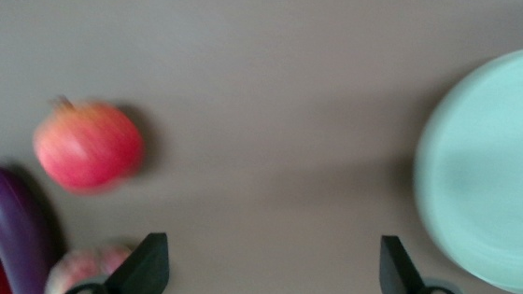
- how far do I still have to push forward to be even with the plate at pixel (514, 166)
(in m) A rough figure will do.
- 0.16 m
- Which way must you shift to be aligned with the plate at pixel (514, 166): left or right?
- right
